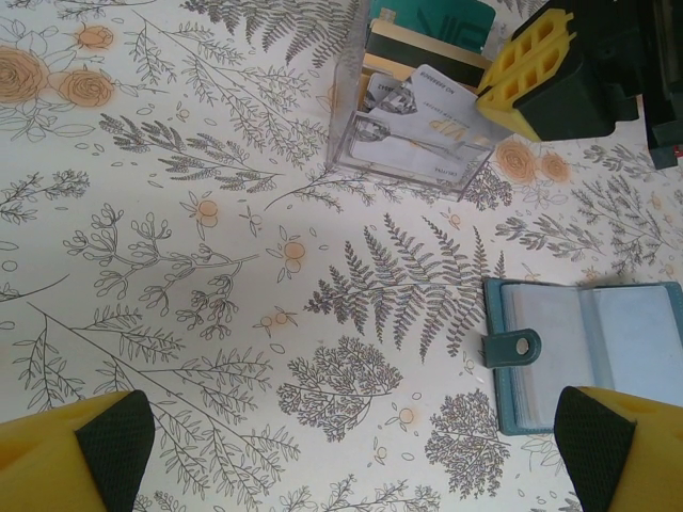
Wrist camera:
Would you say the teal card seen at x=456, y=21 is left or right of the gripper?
Confirmed: right.

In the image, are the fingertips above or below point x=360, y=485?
In the image, the fingertips are above point x=360, y=485.

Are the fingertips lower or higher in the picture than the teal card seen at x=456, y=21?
In the picture, the fingertips appear lower than the teal card seen at x=456, y=21.

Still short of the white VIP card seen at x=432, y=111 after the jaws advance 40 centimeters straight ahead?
No

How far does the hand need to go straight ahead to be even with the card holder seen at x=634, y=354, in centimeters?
About 16.5 centimeters.

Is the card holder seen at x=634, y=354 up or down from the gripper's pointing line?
To aim directly at the card holder seen at x=634, y=354, the end effector must shift, in its own frame, down.

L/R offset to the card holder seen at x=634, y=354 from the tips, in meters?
For the card holder seen at x=634, y=354: 0.204 meters to the right.

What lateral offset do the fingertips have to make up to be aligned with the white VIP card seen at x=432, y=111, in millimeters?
Probably 52 millimeters to the right.

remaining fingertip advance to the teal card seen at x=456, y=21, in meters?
Estimated 0.260 meters.

